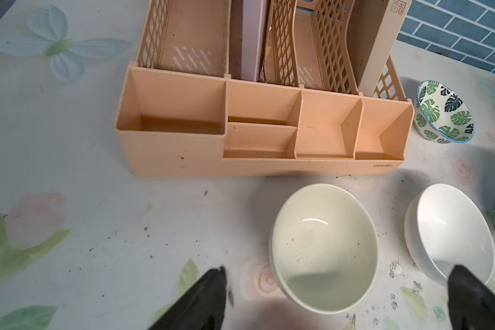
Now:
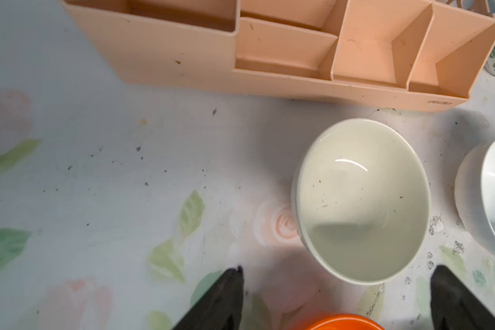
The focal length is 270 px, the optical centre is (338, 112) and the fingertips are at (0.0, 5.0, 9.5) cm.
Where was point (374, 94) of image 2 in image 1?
[330, 165]
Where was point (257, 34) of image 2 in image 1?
[238, 131]
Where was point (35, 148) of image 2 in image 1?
[65, 236]
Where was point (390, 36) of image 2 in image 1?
[339, 120]
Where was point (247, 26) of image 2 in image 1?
[231, 128]
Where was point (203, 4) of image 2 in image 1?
[198, 115]
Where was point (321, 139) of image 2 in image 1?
[287, 204]
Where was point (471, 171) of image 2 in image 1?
[412, 217]
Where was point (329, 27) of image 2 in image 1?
[291, 120]
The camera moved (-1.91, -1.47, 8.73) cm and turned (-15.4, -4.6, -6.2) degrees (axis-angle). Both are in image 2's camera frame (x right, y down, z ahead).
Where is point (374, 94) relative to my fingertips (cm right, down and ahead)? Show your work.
Same point in image 1: (330, 165)
Lens distortion: small
With the camera's turn undone = (330, 165) rotated by (15.4, 4.6, 6.2) degrees = (350, 92)
Disparity in x = 350 - 374 = -24 px
Pixels from centre = 350 - 338 = 12 px
Depth = (focal length * move right - pixels from centre * move ahead) / disparity = (270 * (-1.91) - 12 * 8.73) / (-24) = (-515.7 - 104.76) / (-24) = -620.46 / (-24) = 25.9 cm
Right of the camera = (x - centre x) * depth / focal length = (374 - 338) * 25.9 / 270 = 3.5 cm
Down from the camera = (y - centre y) * depth / focal length = (94 - 112) * 25.9 / 270 = -1.7 cm
From the fingertips = (right, down, depth) - fingertips = (3.5, -1.7, 25.9) - (0.0, 5.0, 9.5) = (3.5, -6.7, 16.4) cm
Is that point where the fingertips would close? no
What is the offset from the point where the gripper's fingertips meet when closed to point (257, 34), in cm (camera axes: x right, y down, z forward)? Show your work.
Same point in image 1: (238, 131)
Lens distortion: small, but non-square pixels can throw off triangulation
Depth by eye ≈ 21.0 cm
Right of the camera ≈ -6.3 cm
Down from the camera ≈ -5.7 cm
From the fingertips = (right, down, depth) - fingertips = (-6.3, -5.7, 21.0) - (0.0, 5.0, 9.5) = (-6.3, -10.7, 11.5) cm
Is that point where the fingertips would close? no
